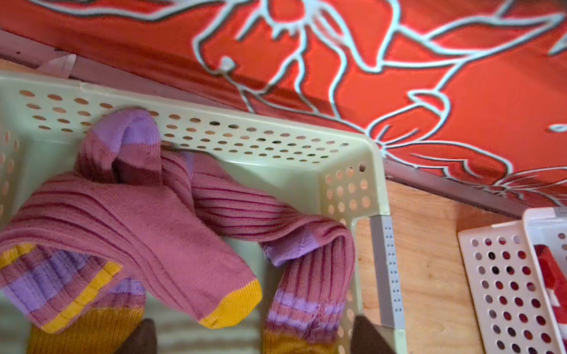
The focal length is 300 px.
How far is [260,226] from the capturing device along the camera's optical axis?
27.3 centimetres

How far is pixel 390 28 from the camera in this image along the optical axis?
226mm

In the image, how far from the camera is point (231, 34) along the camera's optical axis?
0.236 meters

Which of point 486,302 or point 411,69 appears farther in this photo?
point 486,302

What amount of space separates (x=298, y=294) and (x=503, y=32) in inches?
9.22

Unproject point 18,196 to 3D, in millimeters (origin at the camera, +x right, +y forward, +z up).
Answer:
(-195, 204, -14)

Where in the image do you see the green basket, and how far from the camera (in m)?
(202,124), 0.221 m

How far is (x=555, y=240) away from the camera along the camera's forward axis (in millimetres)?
496

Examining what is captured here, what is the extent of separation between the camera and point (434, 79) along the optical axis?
0.899 feet

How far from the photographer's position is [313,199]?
0.327m

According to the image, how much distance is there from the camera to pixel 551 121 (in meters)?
0.323

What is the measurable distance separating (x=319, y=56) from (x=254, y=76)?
64mm

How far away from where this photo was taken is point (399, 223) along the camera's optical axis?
15.00 inches

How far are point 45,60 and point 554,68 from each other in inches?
16.81

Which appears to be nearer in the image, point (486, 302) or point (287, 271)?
point (287, 271)

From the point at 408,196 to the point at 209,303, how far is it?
28.1 cm

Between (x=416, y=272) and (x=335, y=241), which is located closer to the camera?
(x=335, y=241)

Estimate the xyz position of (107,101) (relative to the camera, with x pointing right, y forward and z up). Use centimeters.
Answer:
(-11.5, 18.4, 4.6)

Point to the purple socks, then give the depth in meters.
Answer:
[141,226], 0.187 meters
